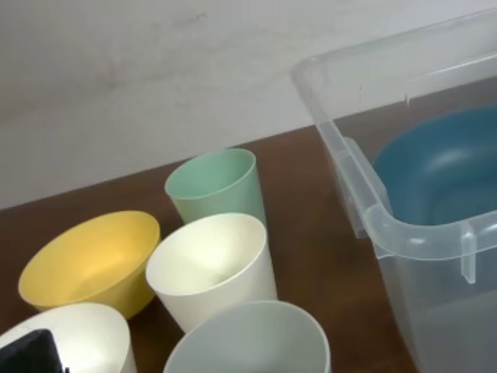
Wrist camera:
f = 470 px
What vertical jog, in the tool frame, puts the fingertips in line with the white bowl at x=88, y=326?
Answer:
Move the gripper 15.8 cm down.
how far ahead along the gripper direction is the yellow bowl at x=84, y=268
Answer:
Roughly 28.2 cm.
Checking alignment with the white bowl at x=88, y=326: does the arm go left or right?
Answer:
Left, that's it.
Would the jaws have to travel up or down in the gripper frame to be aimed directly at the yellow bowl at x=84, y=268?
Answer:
Move the gripper down.
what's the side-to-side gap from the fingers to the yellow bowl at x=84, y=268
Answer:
About 19.0 cm to the left.
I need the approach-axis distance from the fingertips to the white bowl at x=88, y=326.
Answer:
Looks like 18.0 cm.
